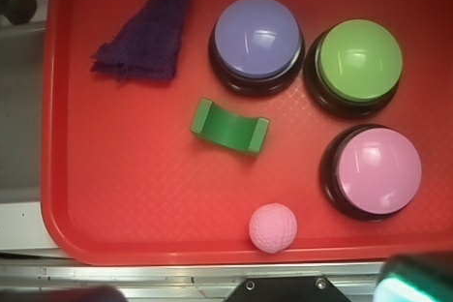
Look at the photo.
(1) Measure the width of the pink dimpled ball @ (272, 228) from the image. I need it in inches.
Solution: About 1.7 in.
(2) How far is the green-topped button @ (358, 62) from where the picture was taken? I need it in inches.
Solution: About 11.0 in.
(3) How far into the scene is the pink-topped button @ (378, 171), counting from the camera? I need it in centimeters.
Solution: About 27.4 cm.
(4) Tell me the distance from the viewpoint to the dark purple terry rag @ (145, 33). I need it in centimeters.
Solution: About 29.1 cm.
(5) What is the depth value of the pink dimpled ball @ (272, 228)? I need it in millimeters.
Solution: About 277 mm.
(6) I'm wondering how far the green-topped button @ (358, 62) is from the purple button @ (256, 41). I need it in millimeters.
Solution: About 92 mm.
